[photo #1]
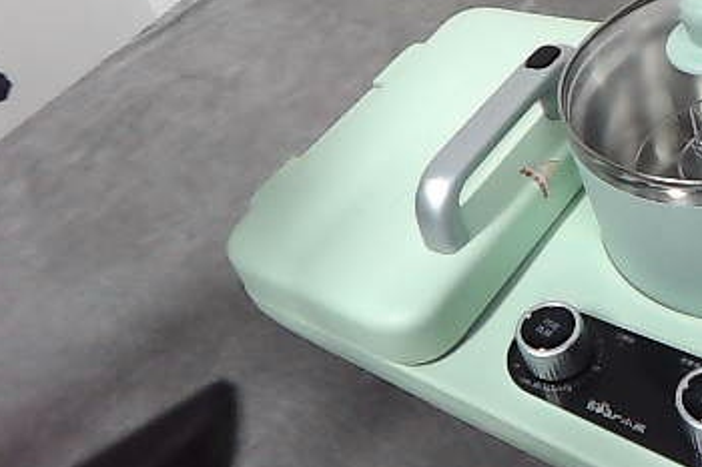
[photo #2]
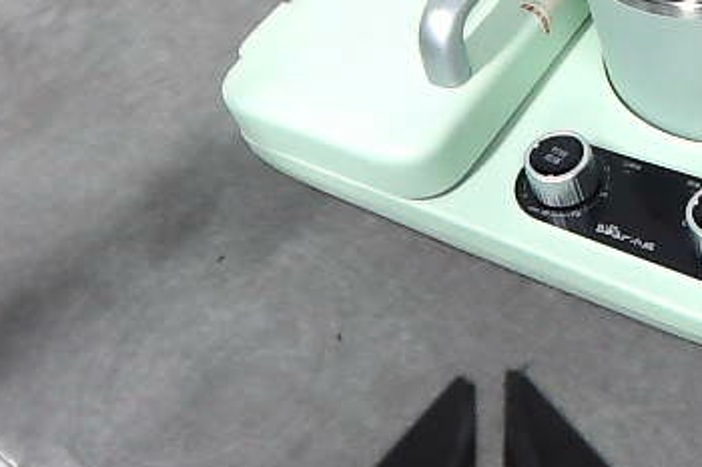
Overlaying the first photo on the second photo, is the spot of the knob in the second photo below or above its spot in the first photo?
Above.

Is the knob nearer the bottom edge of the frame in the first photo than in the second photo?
Yes.

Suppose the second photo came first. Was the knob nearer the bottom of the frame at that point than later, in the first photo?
No.

